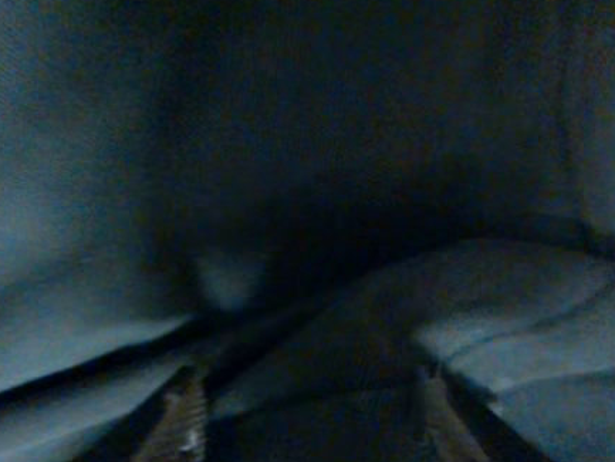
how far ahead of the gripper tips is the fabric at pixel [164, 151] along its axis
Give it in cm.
2.8 cm

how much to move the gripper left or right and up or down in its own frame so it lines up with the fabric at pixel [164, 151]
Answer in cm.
left 3.2 cm, up 4.5 cm

